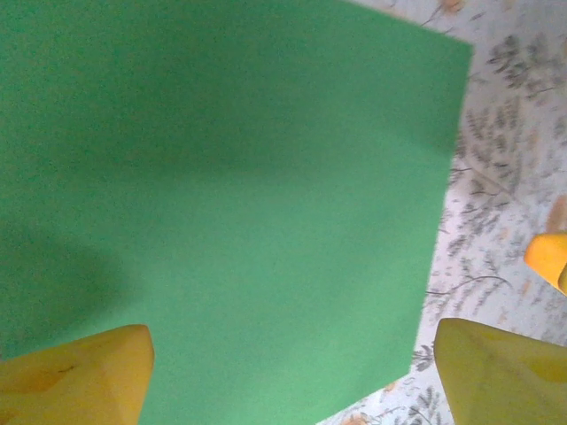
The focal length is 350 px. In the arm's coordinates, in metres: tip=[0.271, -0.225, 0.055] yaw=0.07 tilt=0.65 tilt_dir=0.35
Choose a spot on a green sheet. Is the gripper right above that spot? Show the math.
Green sheet: pixel (230, 195)
Spot straight below the gripper: (227, 283)
Gap right in the picture ≈ 0.003 m
Gap up in the picture ≈ 0.033 m
Picture right, in the arm's axes = (cos(yaw), sin(yaw)) = (cos(0.07), sin(0.07)) = (0.998, 0.070)
Picture up, in the arm's axes = (-sin(yaw), cos(yaw)) = (-0.070, 0.998)
Move = gap right · picture right + gap up · picture up = 0.003 · (0.998, 0.070) + 0.033 · (-0.070, 0.998) = (0.001, 0.033) m
Target = tip + move = (0.271, -0.225) + (0.001, 0.033) = (0.272, -0.192) m
Distance to move = √(0.001² + 0.033²) = 0.033 m
Lined up (within 0.02 m)? 0.033 ≥ 0.02, so no
